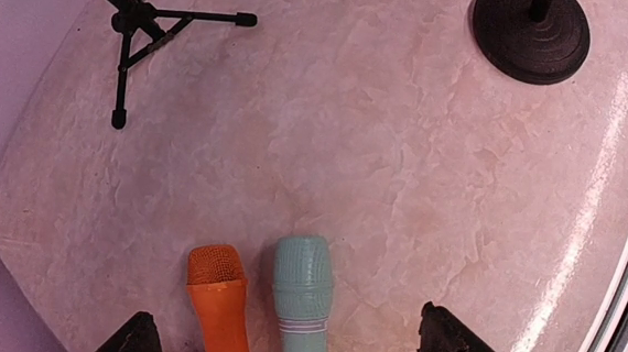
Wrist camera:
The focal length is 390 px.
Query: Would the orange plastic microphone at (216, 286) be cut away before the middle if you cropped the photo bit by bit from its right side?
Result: No.
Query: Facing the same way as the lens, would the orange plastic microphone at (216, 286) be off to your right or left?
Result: Left.
